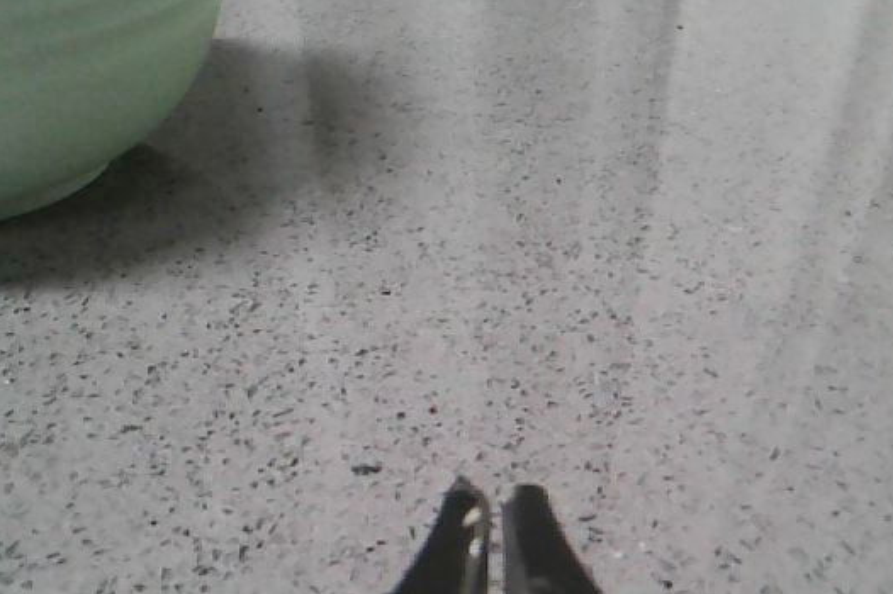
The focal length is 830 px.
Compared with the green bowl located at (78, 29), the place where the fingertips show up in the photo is lower.
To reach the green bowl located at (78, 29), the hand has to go left.
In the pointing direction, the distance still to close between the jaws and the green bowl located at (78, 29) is 0.115 metres.
